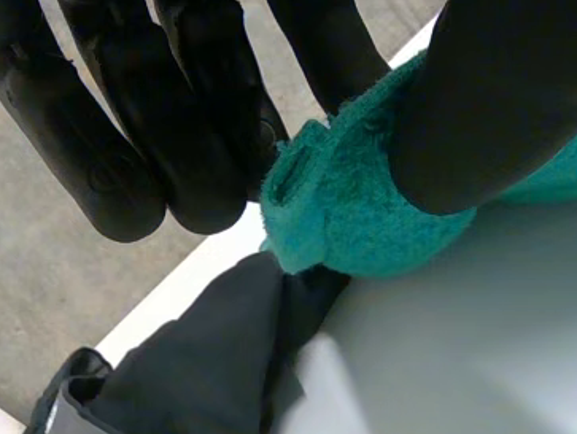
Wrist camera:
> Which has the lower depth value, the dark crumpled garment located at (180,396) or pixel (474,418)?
pixel (474,418)
